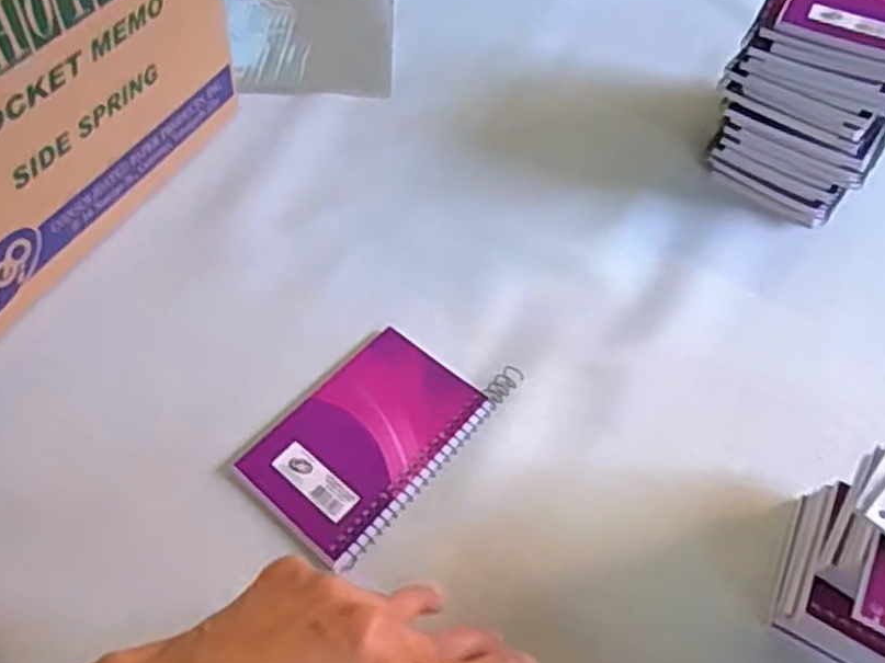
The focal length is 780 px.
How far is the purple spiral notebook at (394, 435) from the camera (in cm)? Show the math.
Opposite edges: (511, 366), (321, 563)
Real size ~ 15.7 cm
Apparent size = sqrt((511 - 321)**2 + (563 - 366)**2) = 274 px
Distance = focal length * real size / apparent size = 780 * 15.7 / 274 = 44.7 cm
